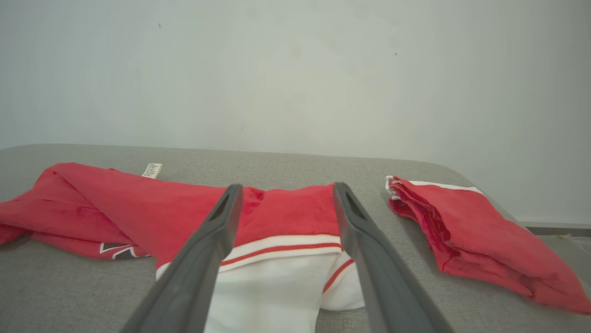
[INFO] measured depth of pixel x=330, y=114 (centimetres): 59.2
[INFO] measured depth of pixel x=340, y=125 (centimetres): 60.4
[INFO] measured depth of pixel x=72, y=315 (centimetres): 17.7
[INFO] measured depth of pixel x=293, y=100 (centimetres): 58.0
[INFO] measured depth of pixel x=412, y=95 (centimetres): 56.0
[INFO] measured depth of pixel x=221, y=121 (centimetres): 61.5
